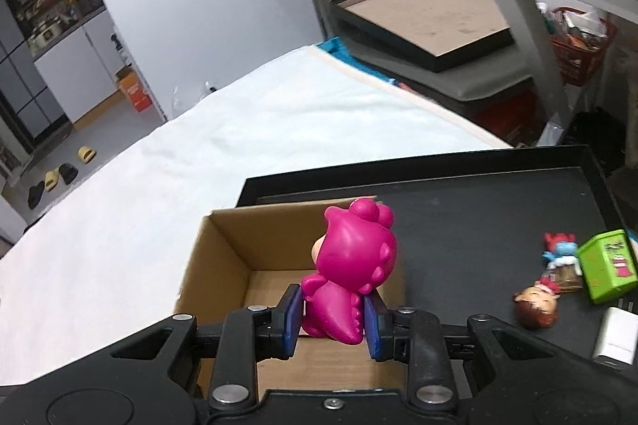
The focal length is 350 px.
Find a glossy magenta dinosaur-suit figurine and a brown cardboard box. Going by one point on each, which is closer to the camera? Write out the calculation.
Glossy magenta dinosaur-suit figurine: at (356, 255), depth ≈ 12.3 cm
Brown cardboard box: at (249, 252), depth ≈ 32.1 cm
Comparison: 12.3 < 32.1
Closer: glossy magenta dinosaur-suit figurine
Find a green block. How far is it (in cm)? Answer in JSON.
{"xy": [609, 272], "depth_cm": 21.7}
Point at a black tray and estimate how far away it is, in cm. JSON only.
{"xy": [475, 215], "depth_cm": 33.7}
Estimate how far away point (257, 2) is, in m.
1.406
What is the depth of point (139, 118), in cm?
191.2
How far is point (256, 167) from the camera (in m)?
0.485
